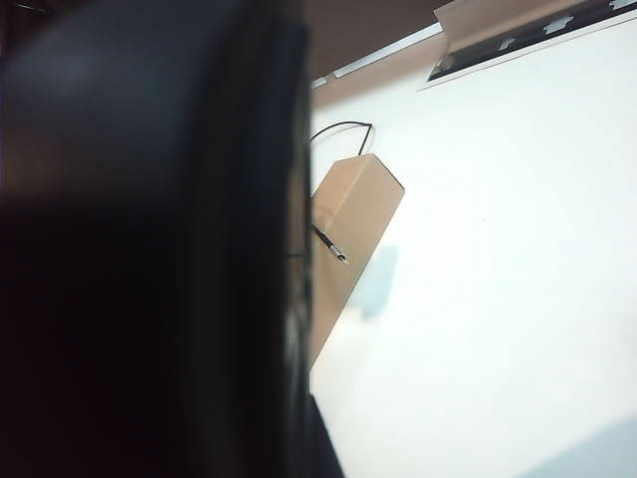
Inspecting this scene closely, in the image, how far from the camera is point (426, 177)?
20.25 inches

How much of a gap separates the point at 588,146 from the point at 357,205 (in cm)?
21.5

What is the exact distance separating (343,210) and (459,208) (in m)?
0.115

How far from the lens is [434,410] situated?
0.325 m

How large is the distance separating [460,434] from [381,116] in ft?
1.664

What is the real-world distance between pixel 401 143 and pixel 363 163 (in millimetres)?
134

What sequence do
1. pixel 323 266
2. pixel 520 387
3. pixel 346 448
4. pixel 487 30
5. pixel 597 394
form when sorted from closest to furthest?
pixel 597 394, pixel 520 387, pixel 346 448, pixel 323 266, pixel 487 30

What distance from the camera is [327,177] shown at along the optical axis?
0.523 m

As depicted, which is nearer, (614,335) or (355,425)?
(614,335)

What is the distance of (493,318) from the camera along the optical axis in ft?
1.120

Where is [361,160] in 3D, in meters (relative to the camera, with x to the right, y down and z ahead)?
(0.041, -0.084, 0.496)

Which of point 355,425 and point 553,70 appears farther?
point 553,70

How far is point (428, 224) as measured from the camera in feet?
1.511

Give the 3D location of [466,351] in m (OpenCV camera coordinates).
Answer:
(0.106, 0.085, 0.339)

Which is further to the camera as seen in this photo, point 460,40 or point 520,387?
point 460,40

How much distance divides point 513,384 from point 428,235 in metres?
0.180

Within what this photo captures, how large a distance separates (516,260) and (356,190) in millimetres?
179

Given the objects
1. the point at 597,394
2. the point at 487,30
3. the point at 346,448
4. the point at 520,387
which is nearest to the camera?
the point at 597,394

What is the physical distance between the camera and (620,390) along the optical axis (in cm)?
25.7

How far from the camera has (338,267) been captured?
46.2 centimetres

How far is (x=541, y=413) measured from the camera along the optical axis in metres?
0.277

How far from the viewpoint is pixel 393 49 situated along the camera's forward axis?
2.716ft

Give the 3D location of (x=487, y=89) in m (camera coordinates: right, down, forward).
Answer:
(0.197, -0.179, 0.549)
